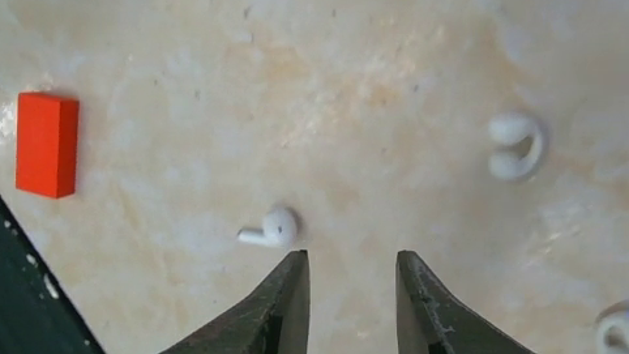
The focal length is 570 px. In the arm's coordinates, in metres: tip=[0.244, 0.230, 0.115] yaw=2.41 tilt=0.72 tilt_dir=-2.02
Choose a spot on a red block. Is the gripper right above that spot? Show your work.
Red block: pixel (47, 112)
Where the gripper would land: (413, 186)
Gap right in the picture ≈ -0.179 m
Gap up in the picture ≈ 0.030 m
Picture right, in the arm's axes = (cos(yaw), sin(yaw)) = (cos(2.41), sin(2.41)) = (-0.744, 0.668)
Picture up, in the arm's axes = (-sin(yaw), cos(yaw)) = (-0.668, -0.744)
Move = gap right * picture right + gap up * picture up = -0.179 * (-0.744, 0.668) + 0.030 * (-0.668, -0.744) = (0.113, -0.142) m
New position = tip + move = (0.244, 0.230) + (0.113, -0.142) = (0.357, 0.088) m
Distance to move = sqrt(0.113^2 + (-0.142)^2) = 0.181 m
Lined up (within 0.02 m)? 0.181 >= 0.02, so no
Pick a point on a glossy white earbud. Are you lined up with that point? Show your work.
Glossy white earbud: pixel (512, 126)
Where the gripper would land: (413, 186)
Gap right in the picture ≈ 0.041 m
Gap up in the picture ≈ 0.028 m
Picture right, in the arm's axes = (cos(yaw), sin(yaw)) = (cos(2.41), sin(2.41)) = (-0.744, 0.668)
Picture up, in the arm's axes = (-sin(yaw), cos(yaw)) = (-0.668, -0.744)
Move = gap right * picture right + gap up * picture up = 0.041 * (-0.744, 0.668) + 0.028 * (-0.668, -0.744) = (-0.049, 0.007) m
New position = tip + move = (0.244, 0.230) + (-0.049, 0.007) = (0.195, 0.237) m
Distance to move = sqrt((-0.049)^2 + 0.007^2) = 0.049 m
Lined up (within 0.02 m)? 0.049 >= 0.02, so no
